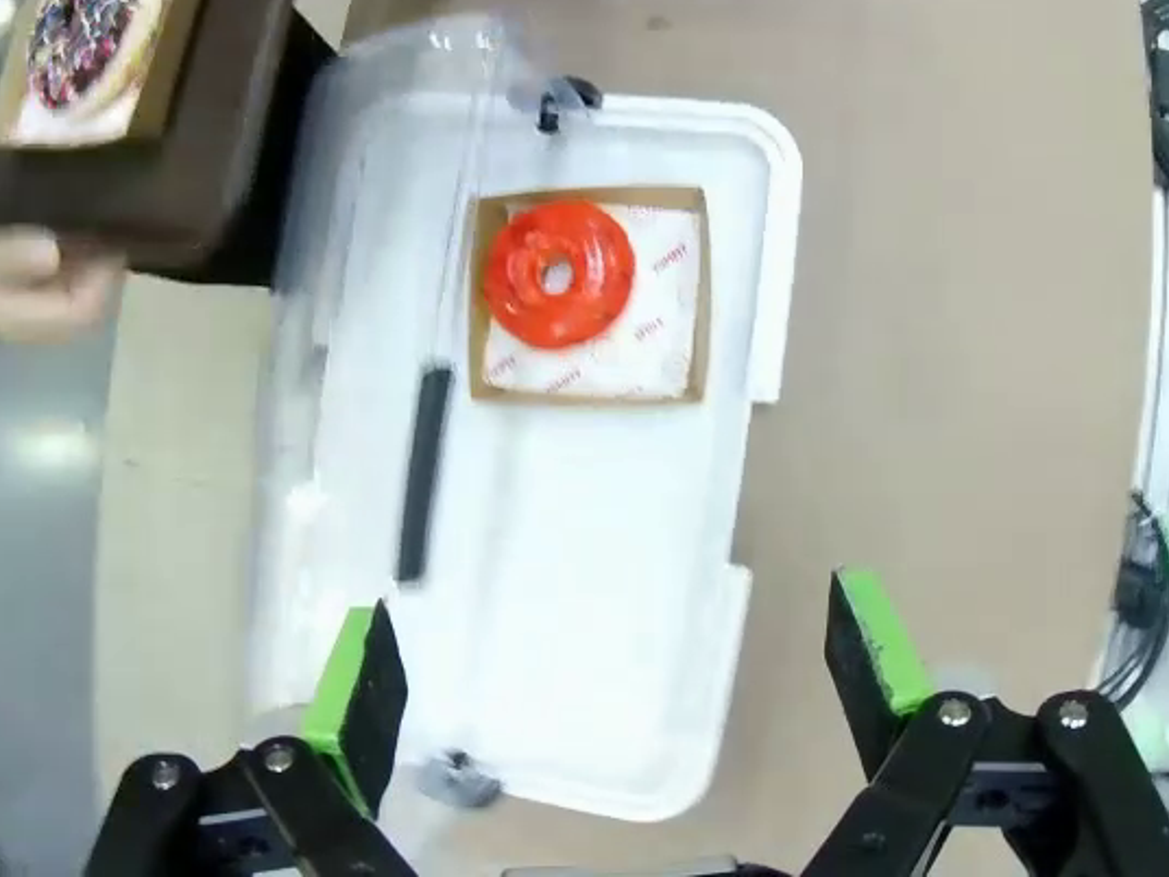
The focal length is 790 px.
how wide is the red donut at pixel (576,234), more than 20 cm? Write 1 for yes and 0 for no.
0

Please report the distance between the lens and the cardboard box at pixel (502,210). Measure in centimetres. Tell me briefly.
The depth is 48.2 cm.

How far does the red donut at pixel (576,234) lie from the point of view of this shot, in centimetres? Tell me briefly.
That's 46.6 cm.

